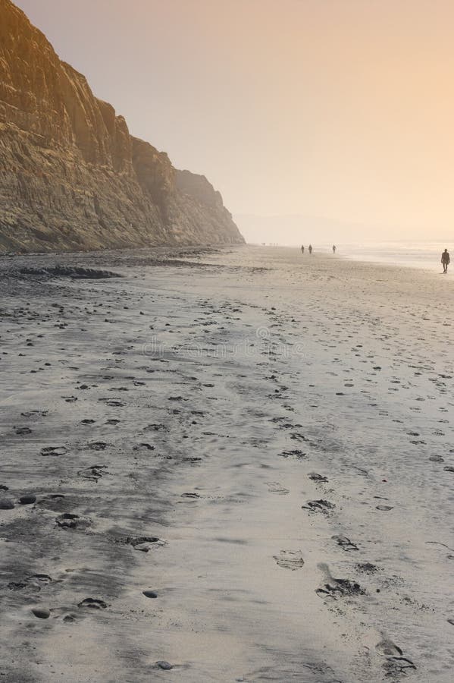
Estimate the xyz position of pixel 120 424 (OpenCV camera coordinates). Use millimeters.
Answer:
(-1293, 1004, 6023)

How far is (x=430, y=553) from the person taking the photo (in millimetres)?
3686

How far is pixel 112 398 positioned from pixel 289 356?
176 inches

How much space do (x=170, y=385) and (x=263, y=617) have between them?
512cm

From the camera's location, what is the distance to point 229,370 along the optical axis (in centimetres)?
895

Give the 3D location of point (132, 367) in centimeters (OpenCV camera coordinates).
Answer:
(-164, 45, 864)

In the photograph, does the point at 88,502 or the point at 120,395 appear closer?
the point at 88,502

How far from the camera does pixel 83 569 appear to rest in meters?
3.25

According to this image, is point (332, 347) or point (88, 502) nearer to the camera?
point (88, 502)

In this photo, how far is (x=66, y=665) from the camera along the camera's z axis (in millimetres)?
2447

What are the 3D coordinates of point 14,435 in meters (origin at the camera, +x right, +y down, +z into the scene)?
(-2.33, 1.04, 5.47)

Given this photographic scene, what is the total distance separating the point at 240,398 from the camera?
743 centimetres

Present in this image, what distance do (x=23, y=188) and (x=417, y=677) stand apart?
5370cm

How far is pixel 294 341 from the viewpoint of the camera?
11.8 metres

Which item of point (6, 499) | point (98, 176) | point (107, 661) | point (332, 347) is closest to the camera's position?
point (107, 661)

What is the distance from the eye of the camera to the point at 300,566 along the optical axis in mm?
3439

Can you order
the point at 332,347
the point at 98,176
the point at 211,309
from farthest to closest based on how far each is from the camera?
the point at 98,176 → the point at 211,309 → the point at 332,347

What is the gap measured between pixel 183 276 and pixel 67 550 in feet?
84.3

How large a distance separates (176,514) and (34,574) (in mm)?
1232

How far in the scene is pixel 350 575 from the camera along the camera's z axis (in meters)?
3.36

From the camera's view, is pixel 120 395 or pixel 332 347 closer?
pixel 120 395

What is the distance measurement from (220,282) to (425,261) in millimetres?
51402

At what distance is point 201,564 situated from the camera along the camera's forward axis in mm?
3418
